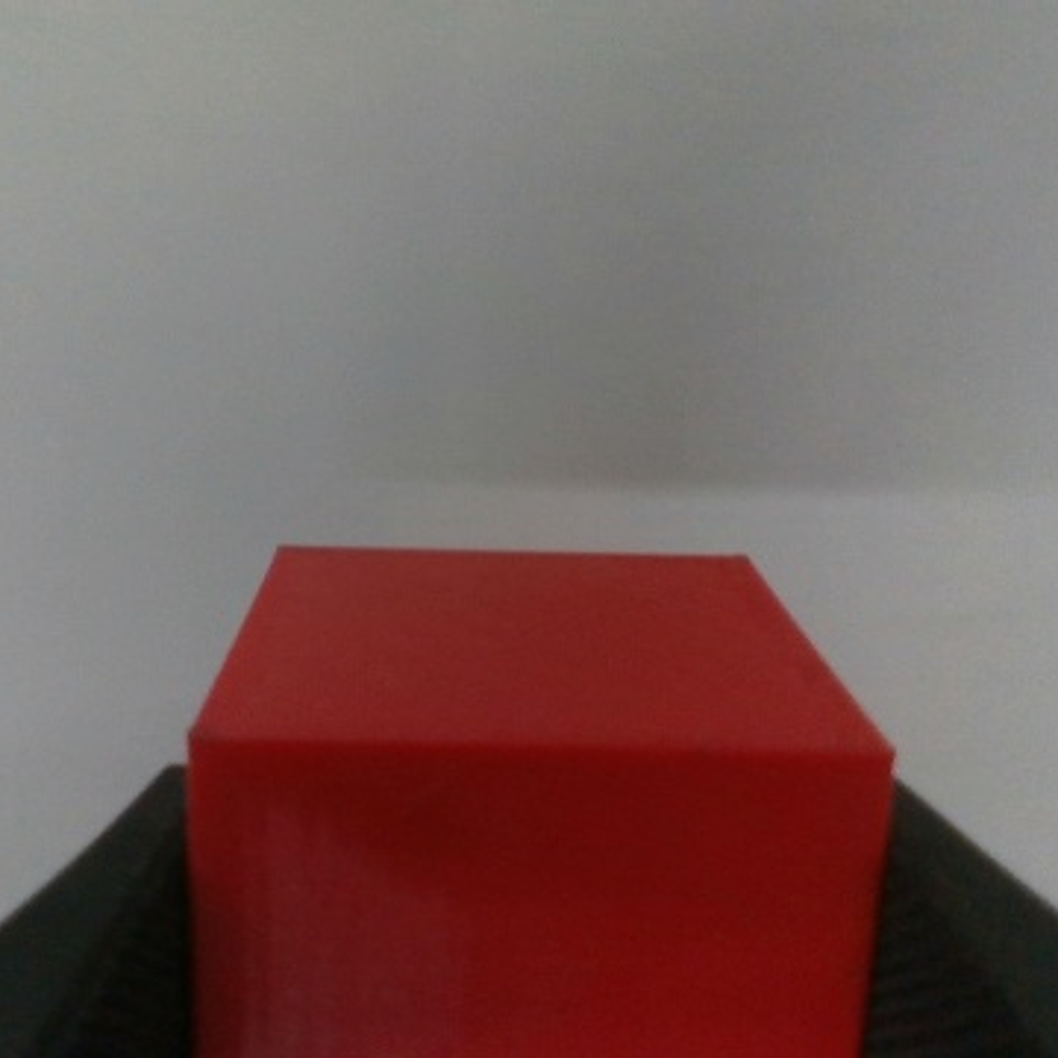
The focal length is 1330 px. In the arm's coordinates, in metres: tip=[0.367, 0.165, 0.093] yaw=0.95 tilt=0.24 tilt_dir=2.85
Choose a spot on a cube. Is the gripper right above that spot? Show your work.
Cube: at (536, 794)
Going straight down, the gripper lands at: (515, 881)
Offset right in the picture ≈ 0.002 m
Offset up in the picture ≈ 0.013 m
Picture right, in the arm's axes = (cos(yaw), sin(yaw)) = (cos(0.95), sin(0.95)) = (0.582, 0.813)
Picture up, in the arm's axes = (-sin(yaw), cos(yaw)) = (-0.813, 0.582)
Move = offset right × picture right + offset up × picture up = 0.002 × (0.582, 0.813) + 0.013 × (-0.813, 0.582) = (-0.009, 0.009) m
New position = tip + move = (0.367, 0.165) + (-0.009, 0.009) = (0.358, 0.174) m
Distance to move = √((-0.009)² + 0.009²) = 0.013 m
Lined up (within 0.02 m)? 0.013 < 0.02, so yes
